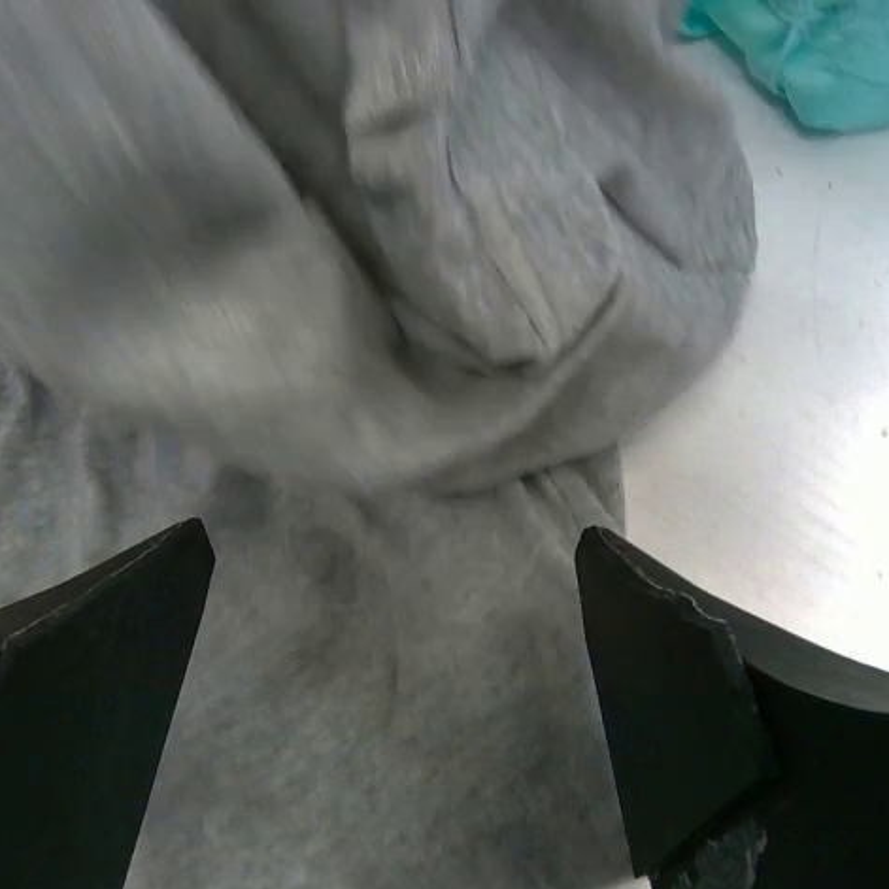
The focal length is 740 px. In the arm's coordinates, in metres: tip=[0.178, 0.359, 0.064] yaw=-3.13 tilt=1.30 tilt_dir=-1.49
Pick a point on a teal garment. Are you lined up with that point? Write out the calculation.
Teal garment: pixel (855, 65)
Where the gripper would land, going straight down: (438, 593)
Gap right in the picture ≈ 0.118 m
Gap up in the picture ≈ 0.131 m
Picture right, in the arm's axes = (cos(yaw), sin(yaw)) = (cos(-3.13), sin(-3.13)) = (-1.000, -0.012)
Picture up, in the arm's axes = (-sin(yaw), cos(yaw)) = (0.012, -1.000)
Move = gap right × picture right + gap up × picture up = 0.118 × (-1.000, -0.012) + 0.131 × (0.012, -1.000) = (-0.116, -0.132) m
Goal = tip + move = (0.178, 0.359) + (-0.116, -0.132) = (0.062, 0.227) m
Length of the move = √((-0.116)² + (-0.132)²) = 0.176 m
Lined up (within 0.02 m)? 0.176 ≥ 0.02, so no
